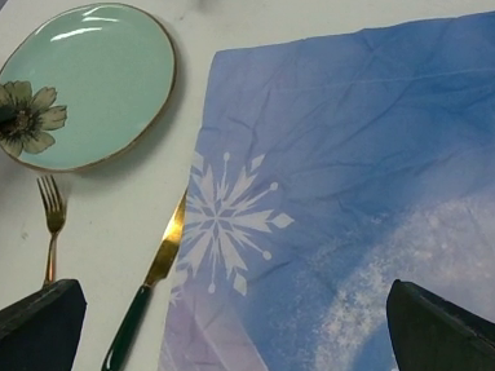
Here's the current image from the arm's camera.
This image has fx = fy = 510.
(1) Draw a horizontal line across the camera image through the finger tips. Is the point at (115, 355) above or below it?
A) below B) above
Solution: A
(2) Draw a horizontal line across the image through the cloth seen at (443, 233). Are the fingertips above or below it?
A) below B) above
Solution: A
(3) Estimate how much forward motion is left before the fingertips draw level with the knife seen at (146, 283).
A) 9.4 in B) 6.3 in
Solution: B
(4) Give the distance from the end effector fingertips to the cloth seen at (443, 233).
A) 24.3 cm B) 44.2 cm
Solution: A
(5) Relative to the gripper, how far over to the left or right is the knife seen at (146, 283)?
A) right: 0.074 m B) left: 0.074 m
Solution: B
